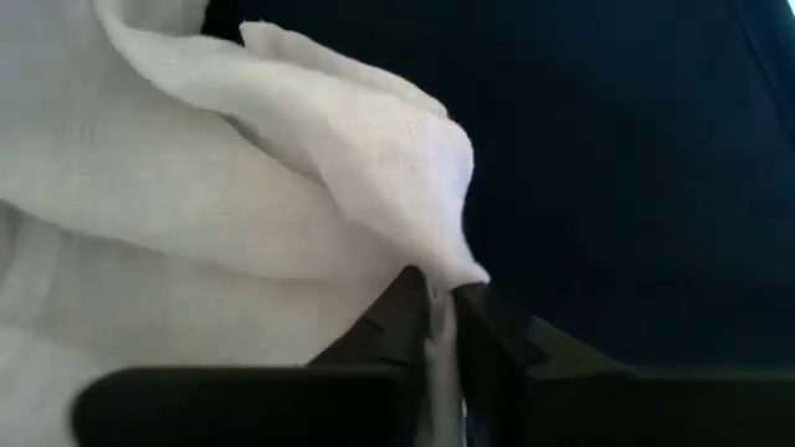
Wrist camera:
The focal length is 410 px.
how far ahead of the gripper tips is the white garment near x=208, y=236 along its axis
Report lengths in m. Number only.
0.018
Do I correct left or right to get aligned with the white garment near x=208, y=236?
left
